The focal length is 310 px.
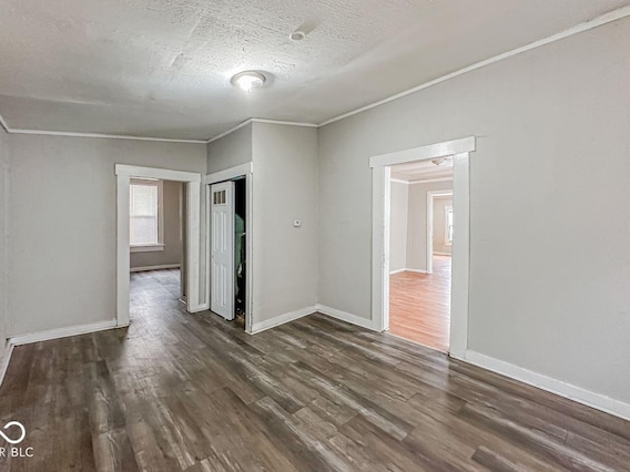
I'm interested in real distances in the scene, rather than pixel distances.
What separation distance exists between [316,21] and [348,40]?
331 millimetres

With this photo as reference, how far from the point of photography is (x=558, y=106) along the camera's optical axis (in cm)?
246

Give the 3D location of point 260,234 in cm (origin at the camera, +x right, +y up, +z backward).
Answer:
(-71, 2, -393)

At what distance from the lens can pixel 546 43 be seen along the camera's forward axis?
2472 millimetres

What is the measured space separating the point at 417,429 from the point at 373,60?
280 cm

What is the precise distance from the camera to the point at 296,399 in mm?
2448

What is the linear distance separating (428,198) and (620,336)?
676cm

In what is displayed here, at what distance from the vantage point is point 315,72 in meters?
2.73

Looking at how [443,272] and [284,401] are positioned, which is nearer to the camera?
[284,401]

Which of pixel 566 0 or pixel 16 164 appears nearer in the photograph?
pixel 566 0

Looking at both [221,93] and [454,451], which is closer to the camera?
[454,451]

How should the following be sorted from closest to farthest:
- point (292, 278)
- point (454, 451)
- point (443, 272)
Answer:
point (454, 451) → point (292, 278) → point (443, 272)

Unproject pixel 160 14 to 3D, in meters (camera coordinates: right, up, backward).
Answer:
(-0.93, 1.32, -1.82)

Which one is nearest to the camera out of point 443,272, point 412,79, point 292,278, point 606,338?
point 606,338

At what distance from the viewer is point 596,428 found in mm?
2127

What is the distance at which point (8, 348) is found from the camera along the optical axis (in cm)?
328

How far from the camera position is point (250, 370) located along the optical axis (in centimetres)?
290

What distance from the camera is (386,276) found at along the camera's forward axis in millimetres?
3874

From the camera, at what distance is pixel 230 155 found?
4298 millimetres

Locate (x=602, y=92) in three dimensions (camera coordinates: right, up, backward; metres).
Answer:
(2.04, 1.02, -2.27)

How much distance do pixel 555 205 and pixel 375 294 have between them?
203 cm

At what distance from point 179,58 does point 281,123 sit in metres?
1.86

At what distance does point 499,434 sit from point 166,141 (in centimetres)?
494
